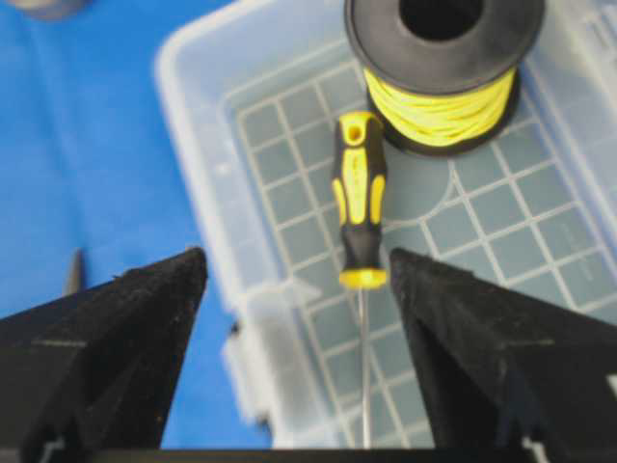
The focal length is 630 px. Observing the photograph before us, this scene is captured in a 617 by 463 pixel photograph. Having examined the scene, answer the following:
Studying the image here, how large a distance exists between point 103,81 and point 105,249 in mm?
108

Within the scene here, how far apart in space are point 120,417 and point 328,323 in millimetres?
221

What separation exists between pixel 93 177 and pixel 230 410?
0.17 metres

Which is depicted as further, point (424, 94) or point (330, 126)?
point (330, 126)

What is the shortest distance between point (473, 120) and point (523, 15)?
0.181ft

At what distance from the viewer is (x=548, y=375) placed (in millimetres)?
82

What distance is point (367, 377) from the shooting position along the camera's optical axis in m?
0.32

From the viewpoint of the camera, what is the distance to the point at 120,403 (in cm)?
11.8

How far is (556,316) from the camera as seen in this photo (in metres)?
0.10

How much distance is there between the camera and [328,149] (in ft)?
1.16

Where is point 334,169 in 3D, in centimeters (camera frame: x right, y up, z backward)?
(1.5, 3.6, -32.0)

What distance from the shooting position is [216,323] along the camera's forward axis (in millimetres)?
350

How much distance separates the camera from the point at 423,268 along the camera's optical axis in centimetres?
13.5

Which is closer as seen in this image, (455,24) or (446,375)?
(446,375)

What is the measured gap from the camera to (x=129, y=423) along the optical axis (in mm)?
116

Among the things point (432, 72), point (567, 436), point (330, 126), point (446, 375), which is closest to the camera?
point (567, 436)

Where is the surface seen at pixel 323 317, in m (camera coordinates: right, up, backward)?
(0.010, -0.041, -0.334)

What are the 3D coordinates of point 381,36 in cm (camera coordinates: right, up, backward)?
(3.2, 8.5, -25.9)

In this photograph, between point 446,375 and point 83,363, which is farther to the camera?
point 446,375

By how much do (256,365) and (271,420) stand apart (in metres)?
0.02

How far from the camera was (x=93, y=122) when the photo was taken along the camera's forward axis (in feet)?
1.30

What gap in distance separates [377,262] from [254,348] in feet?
0.28

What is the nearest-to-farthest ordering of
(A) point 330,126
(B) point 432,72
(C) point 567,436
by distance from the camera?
(C) point 567,436, (B) point 432,72, (A) point 330,126
